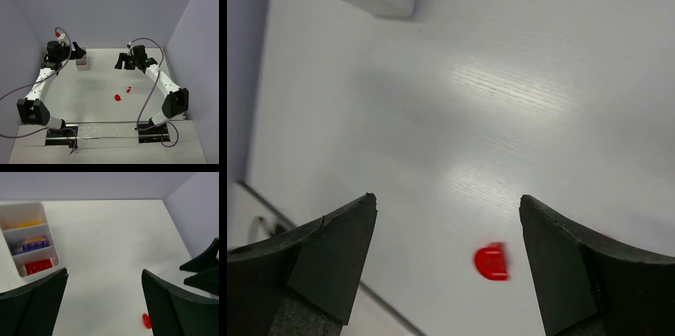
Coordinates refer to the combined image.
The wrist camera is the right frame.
Question: Can I get the width of the rounded red lego seen at (491,261)? [metres] Digits only.
Answer: 0.043

Question: Distance of the rounded red lego seen at (491,261) from the lens? [metres] Digits only.
Answer: 0.349

